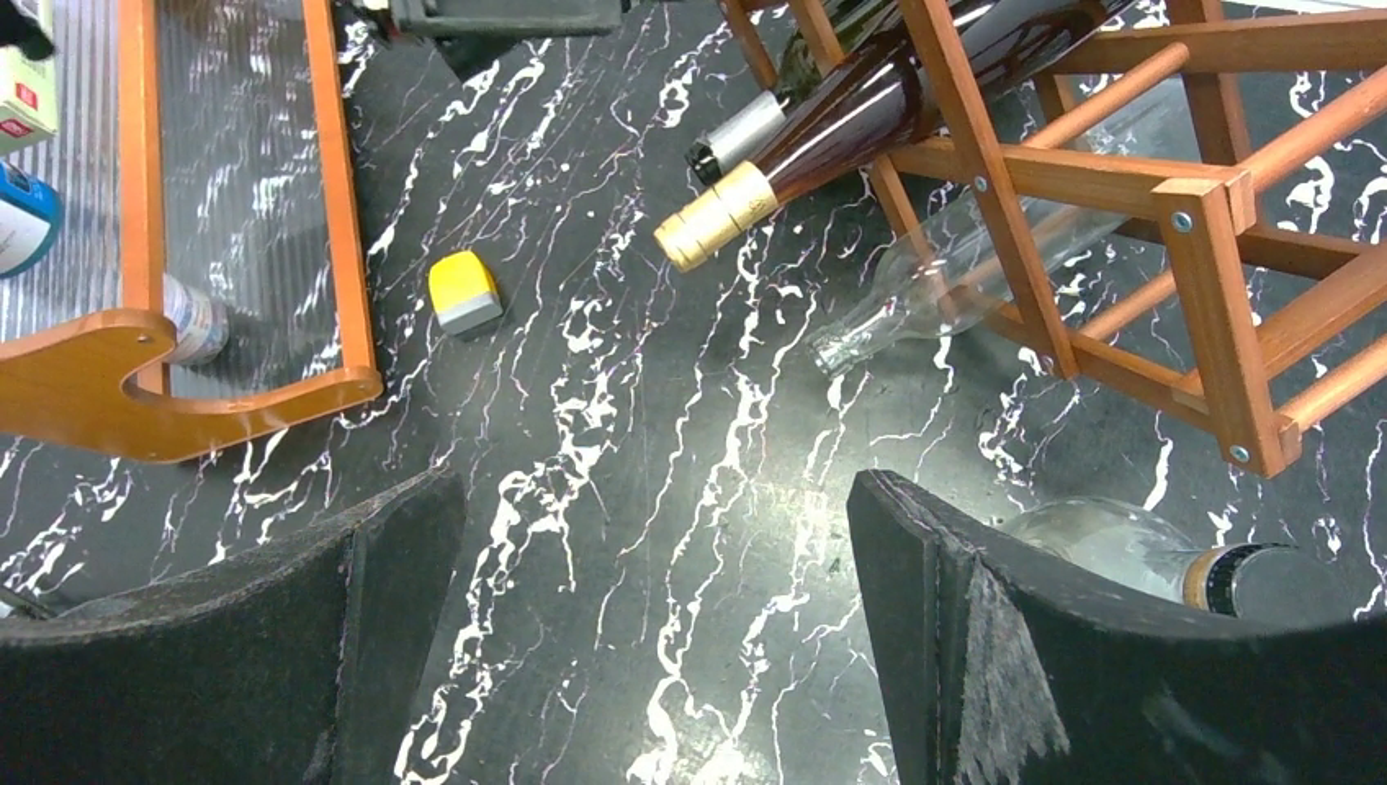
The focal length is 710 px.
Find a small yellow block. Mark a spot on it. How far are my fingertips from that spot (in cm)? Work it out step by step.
Where the fingertips would meet: pixel (657, 484), depth ≈ 14.9 cm
Small yellow block: pixel (465, 295), depth ≈ 50.5 cm
Forward = object depth - fingertip depth = 50.5 - 14.9 = 35.6 cm
Right of the fingertips ≈ -15.6 cm
Down from the fingertips ≈ -9.2 cm
Straight-line distance = sqrt(forward^2 + right^2 + down^2) = sqrt(35.6^2 + (-15.6)^2 + (-9.2)^2) = 39.9 cm
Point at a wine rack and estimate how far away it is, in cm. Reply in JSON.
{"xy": [1186, 200], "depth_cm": 22.7}
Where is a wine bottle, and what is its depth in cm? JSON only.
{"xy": [725, 146], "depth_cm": 46.2}
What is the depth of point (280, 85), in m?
0.615
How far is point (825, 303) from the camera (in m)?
0.486
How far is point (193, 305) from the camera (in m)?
0.504
